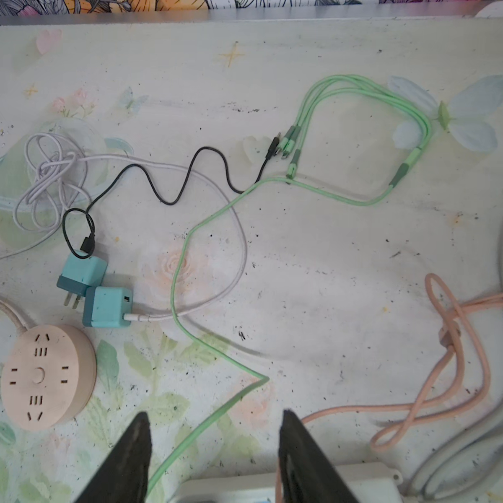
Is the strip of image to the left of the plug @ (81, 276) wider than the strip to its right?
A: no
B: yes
A
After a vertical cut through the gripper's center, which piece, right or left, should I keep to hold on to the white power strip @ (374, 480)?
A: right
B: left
A
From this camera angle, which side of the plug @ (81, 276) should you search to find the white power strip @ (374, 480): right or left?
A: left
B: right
B
